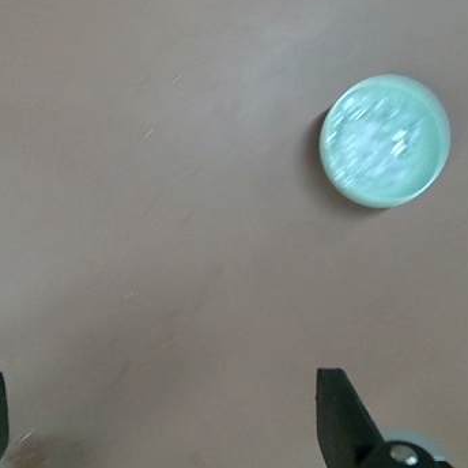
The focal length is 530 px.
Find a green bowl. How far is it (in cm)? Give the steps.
Location: (387, 138)
Opposite edges: (337, 189), (432, 94)
Size in the image = sqrt((432 - 337)^2 + (189 - 94)^2) = 134 px
Physical size ≈ 14.3 cm
Distance = focal length * physical size / size in the image = 530 * 14.3 / 134 = 56.6 cm
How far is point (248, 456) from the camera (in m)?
0.607
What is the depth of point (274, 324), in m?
0.606
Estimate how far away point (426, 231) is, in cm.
61.0
